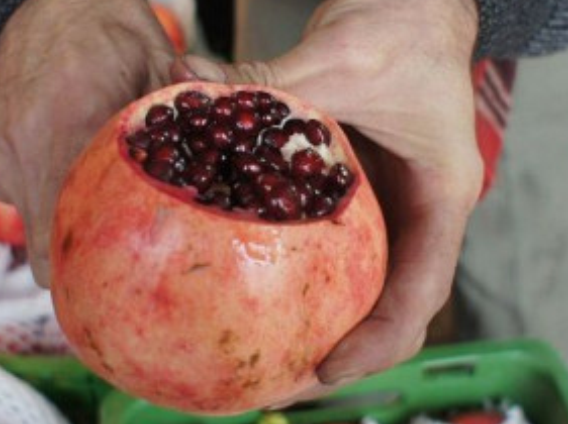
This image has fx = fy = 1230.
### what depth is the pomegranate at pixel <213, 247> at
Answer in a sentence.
The pomegranate at pixel <213, 247> is at a depth of 46.0 cm.

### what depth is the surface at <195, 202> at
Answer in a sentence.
The surface at <195, 202> is at a depth of 46.5 cm.

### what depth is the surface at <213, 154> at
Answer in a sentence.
The surface at <213, 154> is at a depth of 47.9 cm.

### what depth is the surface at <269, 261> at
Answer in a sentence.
The surface at <269, 261> is at a depth of 46.2 cm.

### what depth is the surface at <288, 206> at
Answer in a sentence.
The surface at <288, 206> is at a depth of 46.9 cm.

